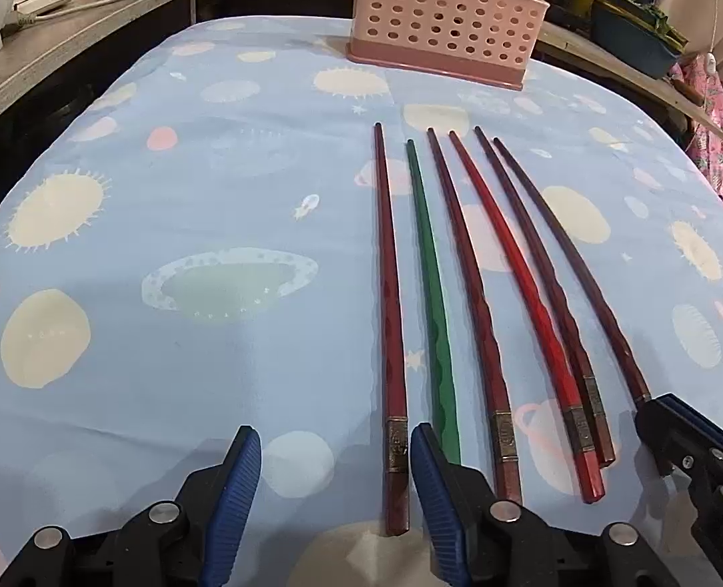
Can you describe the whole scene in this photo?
A table with a light blue, space-patterned cloth has a row of chopsticks laid out on it, mostly in reddish tones. A pink container with holes in its side stands at the far edge. Black gripper fingers with blue pads reach in from the bottom of the view.
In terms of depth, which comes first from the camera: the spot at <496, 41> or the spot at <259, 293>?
Weighing the spot at <496, 41> against the spot at <259, 293> for camera distance, the nearer is the spot at <259, 293>.
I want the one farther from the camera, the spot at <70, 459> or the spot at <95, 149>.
As for the spot at <70, 459> and the spot at <95, 149>, the farther away is the spot at <95, 149>.
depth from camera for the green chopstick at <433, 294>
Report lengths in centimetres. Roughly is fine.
Along the camera's viewing axis, the green chopstick at <433, 294> is 18 cm out.
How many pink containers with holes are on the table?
There is one pink container with holes.
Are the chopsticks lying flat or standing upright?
The chopsticks are lying flat on the cloth.
